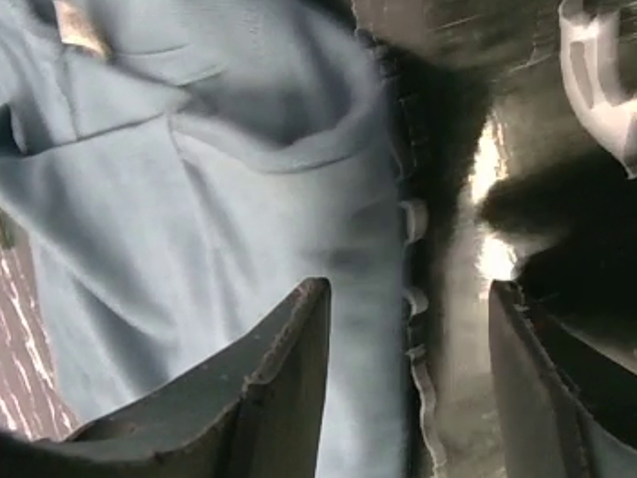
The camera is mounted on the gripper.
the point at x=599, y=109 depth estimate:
11.7 centimetres.
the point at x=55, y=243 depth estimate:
27.9 centimetres.
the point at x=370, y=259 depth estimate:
16.0 centimetres.
